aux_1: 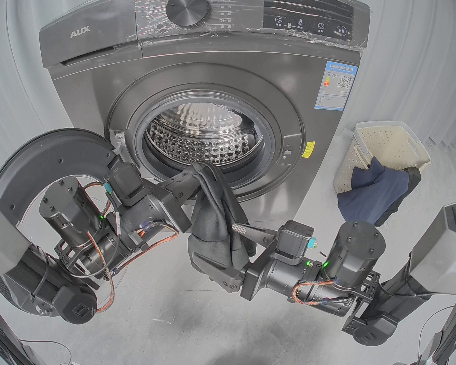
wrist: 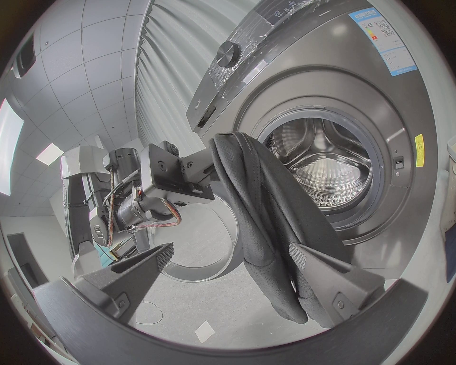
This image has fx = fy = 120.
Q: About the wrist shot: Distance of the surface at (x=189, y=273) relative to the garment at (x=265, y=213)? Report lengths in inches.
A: 16.0 inches
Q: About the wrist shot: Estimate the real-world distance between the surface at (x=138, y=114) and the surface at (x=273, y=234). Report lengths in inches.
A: 146.8 inches
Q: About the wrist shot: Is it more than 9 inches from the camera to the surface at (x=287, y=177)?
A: no
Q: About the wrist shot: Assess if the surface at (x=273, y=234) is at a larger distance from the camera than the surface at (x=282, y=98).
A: no
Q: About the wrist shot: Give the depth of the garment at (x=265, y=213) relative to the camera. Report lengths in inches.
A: 4.1 inches
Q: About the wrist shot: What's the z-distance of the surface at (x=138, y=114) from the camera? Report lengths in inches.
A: 95.9 inches
